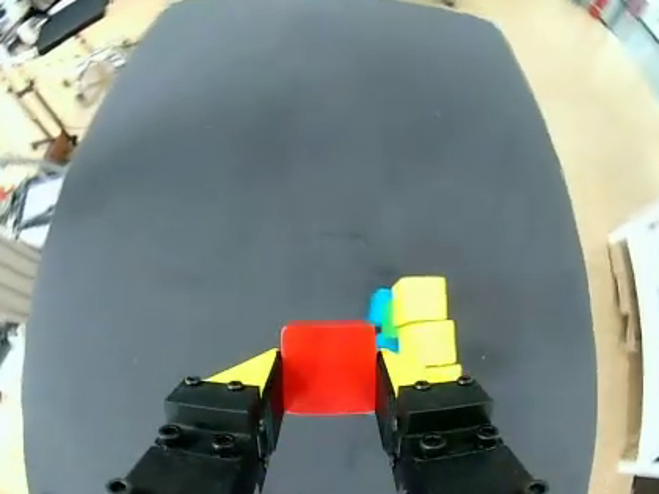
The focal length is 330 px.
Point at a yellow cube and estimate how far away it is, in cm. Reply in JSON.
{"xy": [419, 295], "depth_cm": 21.7}
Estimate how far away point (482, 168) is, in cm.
37.2
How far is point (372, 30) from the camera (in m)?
0.463
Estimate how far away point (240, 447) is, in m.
0.062
